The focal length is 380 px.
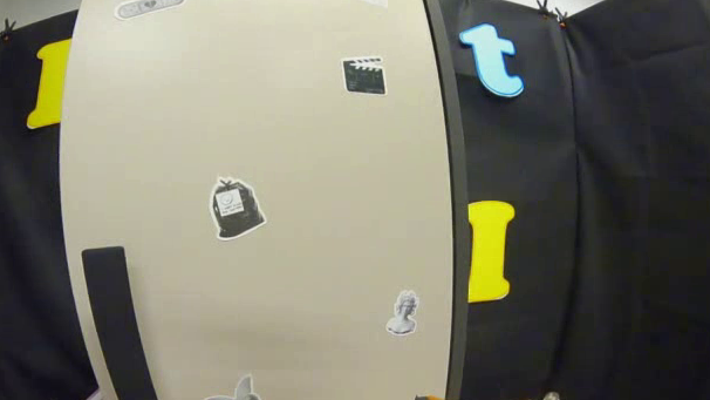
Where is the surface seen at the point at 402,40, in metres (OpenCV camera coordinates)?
(0.049, -0.180, 0.347)

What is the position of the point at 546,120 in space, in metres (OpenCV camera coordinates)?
(0.519, -0.260, 0.934)

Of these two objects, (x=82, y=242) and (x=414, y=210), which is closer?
(x=82, y=242)

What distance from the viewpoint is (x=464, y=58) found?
897 mm

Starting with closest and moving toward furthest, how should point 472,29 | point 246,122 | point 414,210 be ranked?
point 246,122 → point 414,210 → point 472,29

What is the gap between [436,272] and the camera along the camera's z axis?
352mm

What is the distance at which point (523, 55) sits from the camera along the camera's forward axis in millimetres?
934

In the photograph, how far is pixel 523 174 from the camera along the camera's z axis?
91.6 centimetres

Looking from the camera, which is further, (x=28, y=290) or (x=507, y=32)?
(x=507, y=32)

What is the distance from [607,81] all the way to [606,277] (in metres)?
0.595

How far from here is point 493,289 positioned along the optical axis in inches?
35.46

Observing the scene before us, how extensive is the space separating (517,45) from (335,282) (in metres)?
0.983

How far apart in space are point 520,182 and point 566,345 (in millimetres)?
563

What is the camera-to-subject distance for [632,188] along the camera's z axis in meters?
0.776

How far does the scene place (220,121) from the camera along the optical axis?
25.9cm

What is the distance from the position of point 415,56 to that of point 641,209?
766 mm

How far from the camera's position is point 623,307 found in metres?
0.771
